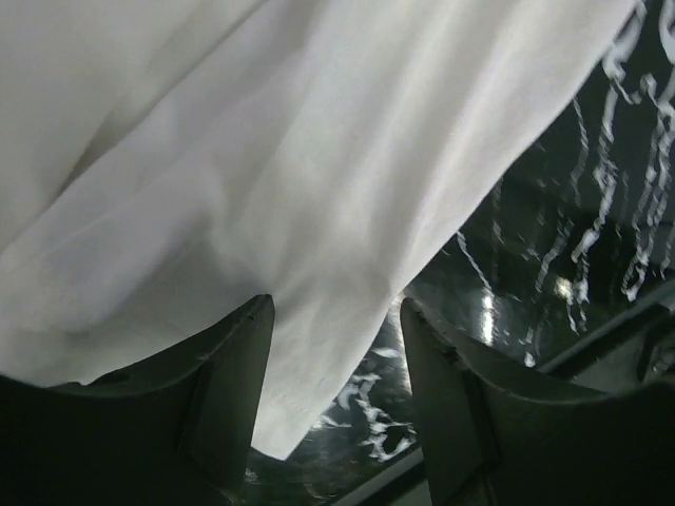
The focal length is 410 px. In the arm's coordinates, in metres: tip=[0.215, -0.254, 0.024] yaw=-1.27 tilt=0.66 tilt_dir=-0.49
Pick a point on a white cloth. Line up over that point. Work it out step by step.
White cloth: pixel (320, 153)
Spot straight below the gripper: (314, 291)
Gap right in the picture: about 0.005 m
Gap up in the picture: about 0.052 m
Picture right, in the arm's axes = (cos(yaw), sin(yaw)) = (cos(-1.27), sin(-1.27)) = (0.296, -0.955)
Picture up, in the arm's axes = (-sin(yaw), cos(yaw)) = (0.955, 0.296)
Move = gap right * picture right + gap up * picture up = 0.005 * (0.296, -0.955) + 0.052 * (0.955, 0.296) = (0.051, 0.011) m
Goal = tip + move = (0.215, -0.254) + (0.051, 0.011) = (0.266, -0.243) m
Distance to move = sqrt(0.051^2 + 0.011^2) = 0.052 m
Lined up before the move (within 0.02 m)? 0.052 >= 0.02, so no
